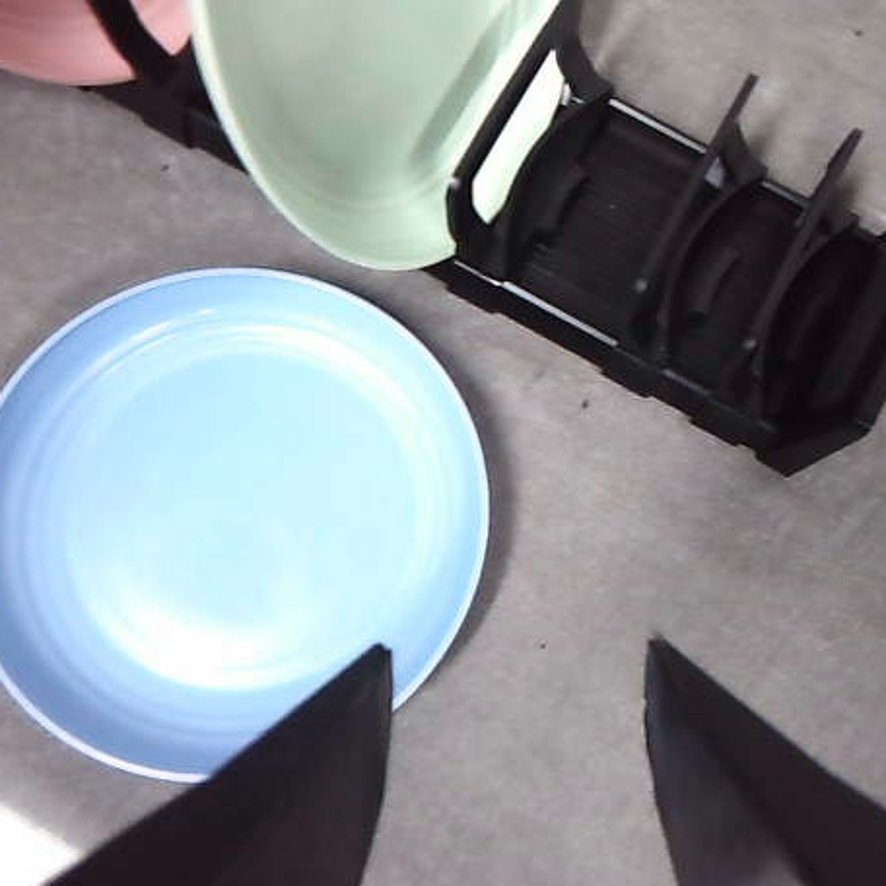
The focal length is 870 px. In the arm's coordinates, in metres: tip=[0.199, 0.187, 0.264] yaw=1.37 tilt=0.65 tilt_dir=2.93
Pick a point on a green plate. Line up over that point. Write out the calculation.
Green plate: pixel (368, 115)
Going straight down, the gripper lands at: (507, 698)
Gap right in the image ≈ -0.058 m
Gap up in the image ≈ 0.219 m
Image right, in the arm's axes = (cos(yaw), sin(yaw)) = (cos(1.37), sin(1.37)) = (0.199, 0.980)
Image up, in the arm's axes = (-sin(yaw), cos(yaw)) = (-0.980, 0.199)
Move = gap right · image right + gap up · image up = -0.058 · (0.199, 0.980) + 0.219 · (-0.980, 0.199) = (-0.226, -0.013) m
Goal = tip + move = (0.199, 0.187) + (-0.226, -0.013) = (-0.027, 0.174) m
Length of the move = √((-0.226)² + (-0.013)²) = 0.226 m
Lined up to begin with (within 0.02 m)? 0.226 ≥ 0.02, so no
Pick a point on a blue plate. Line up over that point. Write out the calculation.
Blue plate: pixel (220, 511)
Going straight down, the gripper lands at: (507, 698)
Gap right in the image ≈ -0.119 m
Gap up in the image ≈ 0.074 m
Image right, in the arm's axes = (cos(yaw), sin(yaw)) = (cos(1.37), sin(1.37)) = (0.199, 0.980)
Image up, in the arm's axes = (-sin(yaw), cos(yaw)) = (-0.980, 0.199)
Move = gap right · image right + gap up · image up = -0.119 · (0.199, 0.980) + 0.074 · (-0.980, 0.199) = (-0.096, -0.102) m
Goal = tip + move = (0.199, 0.187) + (-0.096, -0.102) = (0.103, 0.085) m
Length of the move = √((-0.096)² + (-0.102)²) = 0.140 m
Lined up to begin with (within 0.02 m)? 0.140 ≥ 0.02, so no
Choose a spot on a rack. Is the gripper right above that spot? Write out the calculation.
Rack: pixel (715, 271)
Going straight down, the gripper lands at: (507, 698)
Gap right in the image ≈ 0.091 m
Gap up in the image ≈ 0.185 m
Image right, in the arm's axes = (cos(yaw), sin(yaw)) = (cos(1.37), sin(1.37)) = (0.199, 0.980)
Image up, in the arm's axes = (-sin(yaw), cos(yaw)) = (-0.980, 0.199)
Move = gap right · image right + gap up · image up = 0.091 · (0.199, 0.980) + 0.185 · (-0.980, 0.199) = (-0.163, 0.126) m
Goal = tip + move = (0.199, 0.187) + (-0.163, 0.126) = (0.036, 0.313) m
Length of the move = √((-0.163)² + 0.126²) = 0.206 m
Lined up (within 0.02 m)? 0.206 ≥ 0.02, so no
